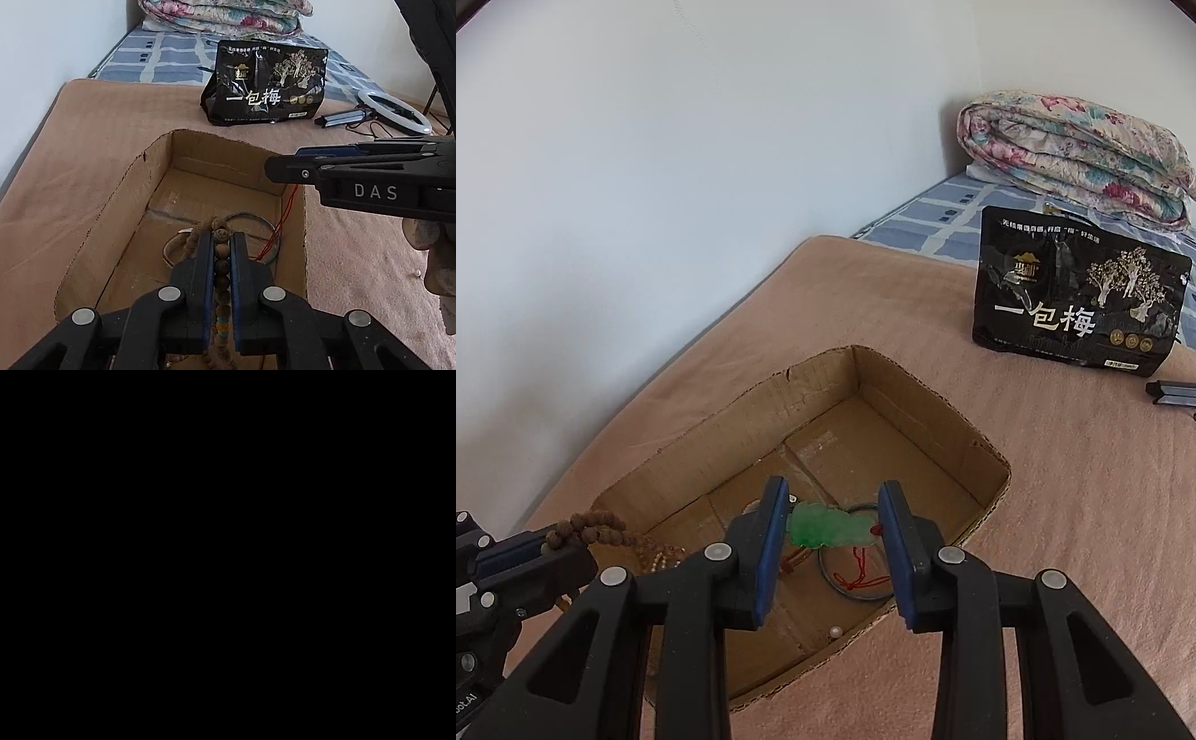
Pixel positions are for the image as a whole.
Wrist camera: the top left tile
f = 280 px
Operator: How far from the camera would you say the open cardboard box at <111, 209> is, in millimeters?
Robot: 236 millimeters
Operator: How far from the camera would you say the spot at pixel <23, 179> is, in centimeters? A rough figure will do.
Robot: 30 centimeters
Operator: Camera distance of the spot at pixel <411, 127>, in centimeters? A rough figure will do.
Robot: 60 centimeters
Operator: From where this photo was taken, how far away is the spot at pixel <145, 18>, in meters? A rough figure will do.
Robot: 0.97 meters
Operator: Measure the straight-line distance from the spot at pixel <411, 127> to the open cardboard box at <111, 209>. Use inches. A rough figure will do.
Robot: 28 inches
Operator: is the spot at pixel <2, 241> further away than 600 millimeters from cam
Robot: no
